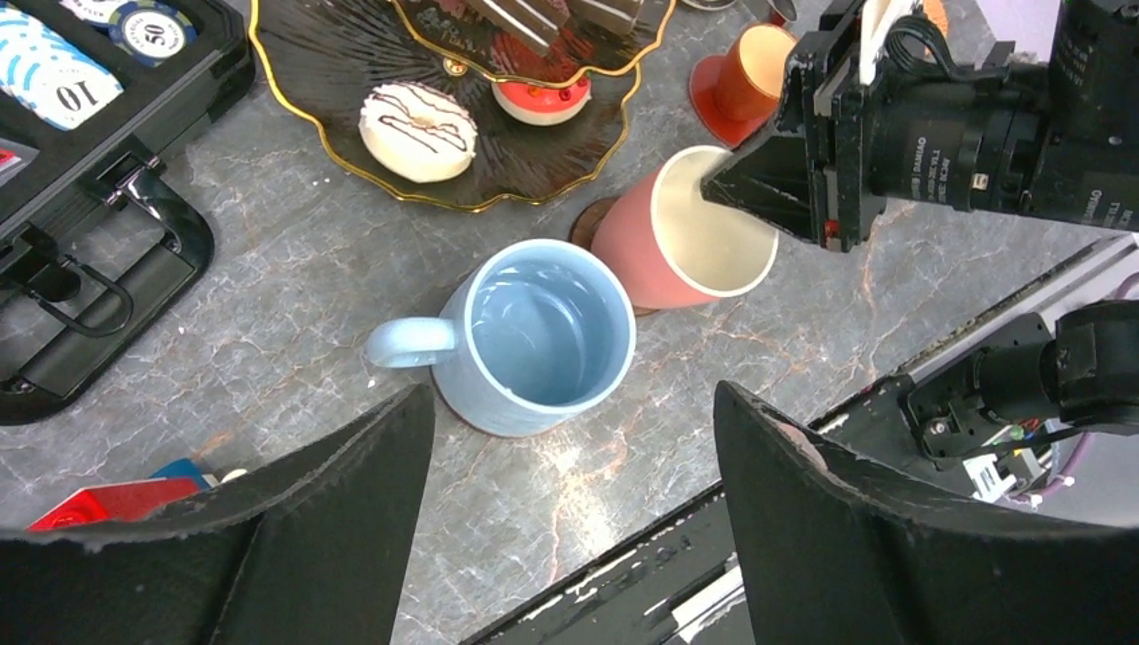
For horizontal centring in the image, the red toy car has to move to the right.
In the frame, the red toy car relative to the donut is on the left.
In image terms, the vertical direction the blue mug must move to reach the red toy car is down.
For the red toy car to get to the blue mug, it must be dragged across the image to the right.
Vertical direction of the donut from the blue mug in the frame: up
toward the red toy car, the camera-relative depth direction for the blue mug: closer
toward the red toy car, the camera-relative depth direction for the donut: closer
